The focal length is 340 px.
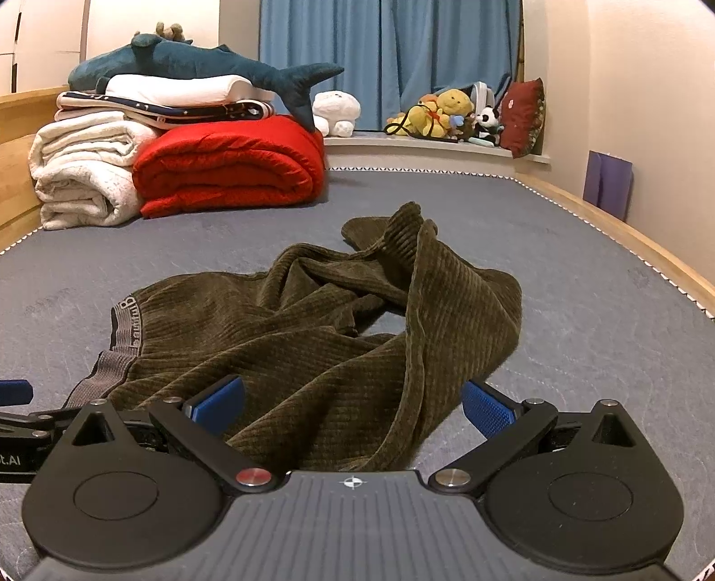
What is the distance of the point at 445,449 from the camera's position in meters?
0.26

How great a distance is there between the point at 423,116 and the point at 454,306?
1.42m

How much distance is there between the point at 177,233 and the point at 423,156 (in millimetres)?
1063

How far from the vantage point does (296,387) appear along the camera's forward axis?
0.31 metres

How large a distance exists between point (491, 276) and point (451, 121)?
128.5cm

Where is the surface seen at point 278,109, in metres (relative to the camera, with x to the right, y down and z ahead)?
(-0.268, -0.618, 1.018)

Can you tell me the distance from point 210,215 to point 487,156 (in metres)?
1.19

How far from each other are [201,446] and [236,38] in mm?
1835

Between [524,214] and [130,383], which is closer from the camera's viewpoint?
[130,383]

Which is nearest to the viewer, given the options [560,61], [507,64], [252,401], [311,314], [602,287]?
[252,401]

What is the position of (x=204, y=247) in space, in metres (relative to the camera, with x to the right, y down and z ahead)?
(-0.329, -0.094, 0.675)

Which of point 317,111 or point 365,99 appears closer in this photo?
point 317,111

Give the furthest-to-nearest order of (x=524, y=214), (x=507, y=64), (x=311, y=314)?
(x=507, y=64) > (x=524, y=214) > (x=311, y=314)

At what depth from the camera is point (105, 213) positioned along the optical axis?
85.7 centimetres

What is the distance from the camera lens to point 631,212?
104.5 centimetres

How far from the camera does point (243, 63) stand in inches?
35.65

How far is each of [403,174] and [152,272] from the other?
3.439ft

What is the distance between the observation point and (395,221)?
0.40 metres

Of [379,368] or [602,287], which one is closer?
[379,368]

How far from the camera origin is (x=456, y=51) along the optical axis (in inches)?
64.97

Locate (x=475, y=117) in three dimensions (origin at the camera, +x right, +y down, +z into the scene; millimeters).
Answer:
(585, -867, 1464)

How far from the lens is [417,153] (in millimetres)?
1383

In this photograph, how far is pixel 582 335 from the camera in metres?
0.39
